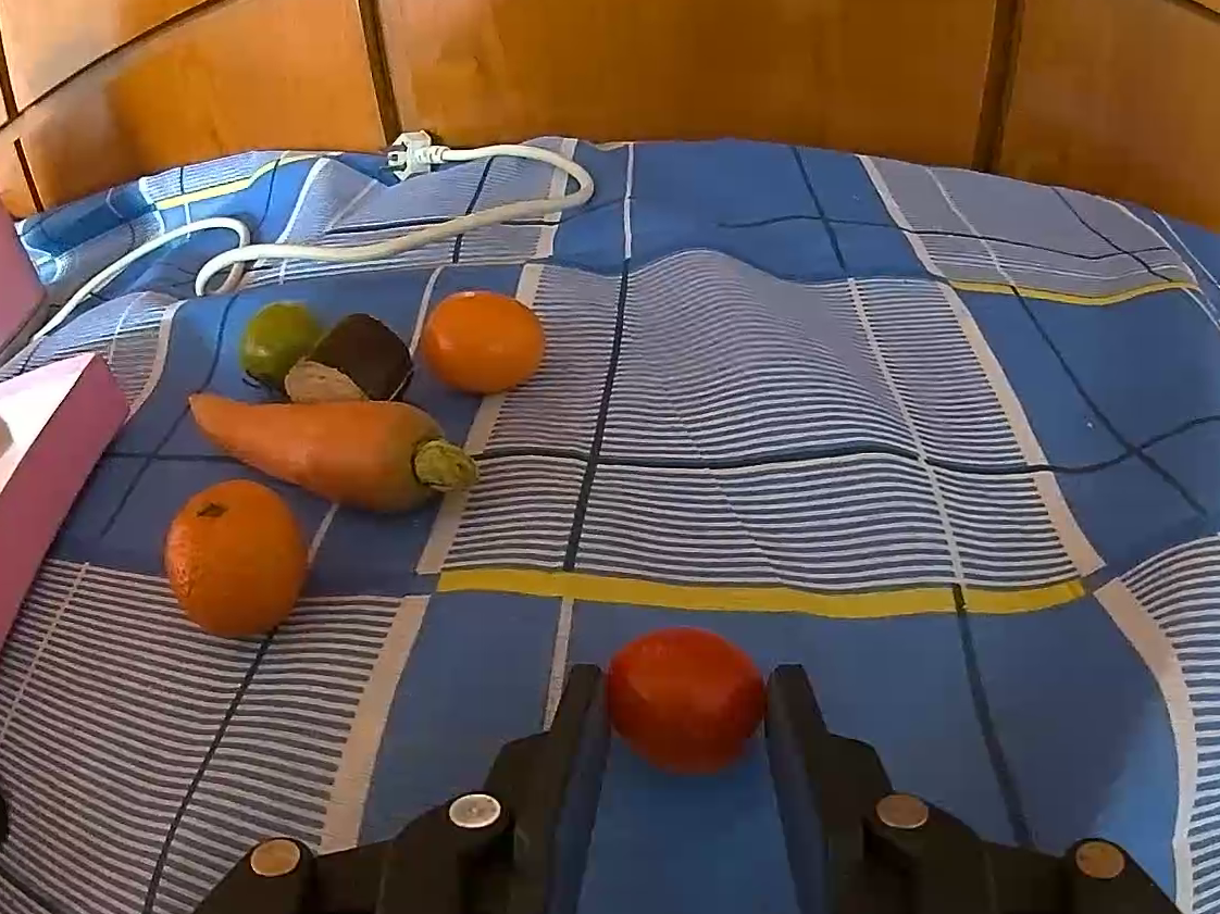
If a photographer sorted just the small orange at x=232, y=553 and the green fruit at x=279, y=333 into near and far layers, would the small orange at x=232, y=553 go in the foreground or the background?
the foreground
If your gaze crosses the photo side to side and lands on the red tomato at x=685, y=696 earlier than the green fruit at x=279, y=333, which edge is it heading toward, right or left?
left
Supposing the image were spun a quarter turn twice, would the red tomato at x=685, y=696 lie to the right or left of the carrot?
left
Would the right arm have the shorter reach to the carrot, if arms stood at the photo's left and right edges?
no
